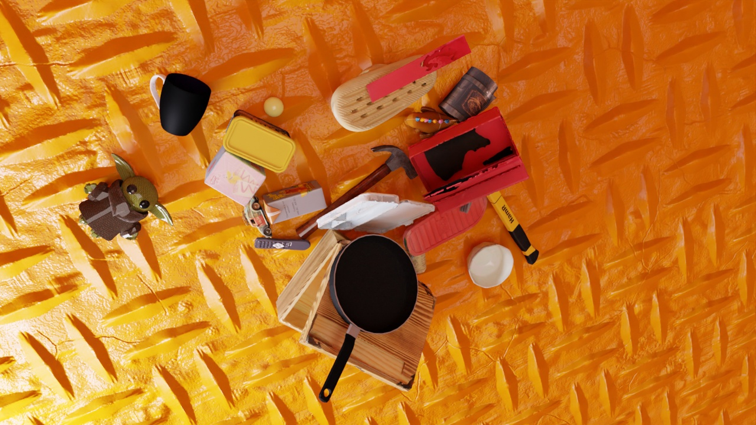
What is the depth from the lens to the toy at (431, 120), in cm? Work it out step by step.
Edge pixels: (404, 120), (457, 122)
Actual size across the line of sight ≈ 11.3 cm
Apparent size = √((457 - 404)² + (122 - 120)²) = 53 px
Focal length ≈ 540 px
Distance = focal length × actual size / apparent size = 540 × 11.3 / 53 = 115.1 cm
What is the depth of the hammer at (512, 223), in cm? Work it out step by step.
Edge pixels: (492, 193), (536, 261)
Actual size across the line of sight ≈ 19.8 cm
Apparent size = √((536 - 492)² + (261 - 193)²) = 81 px
Distance = focal length × actual size / apparent size = 540 × 19.8 / 81 = 132.0 cm
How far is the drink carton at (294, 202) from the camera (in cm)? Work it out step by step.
Edge pixels: (264, 209), (323, 193)
Actual size across the line of sight ≈ 13.1 cm
Apparent size = √((323 - 264)² + (209 - 193)²) = 61 px
Distance = focal length × actual size / apparent size = 540 × 13.1 / 61 = 116.0 cm
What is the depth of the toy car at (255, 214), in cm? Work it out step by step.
Edge pixels: (249, 200), (270, 237)
Actual size across the line of sight ≈ 9.3 cm
Apparent size = √((270 - 249)² + (237 - 200)²) = 43 px
Distance = focal length × actual size / apparent size = 540 × 9.3 / 43 = 116.8 cm
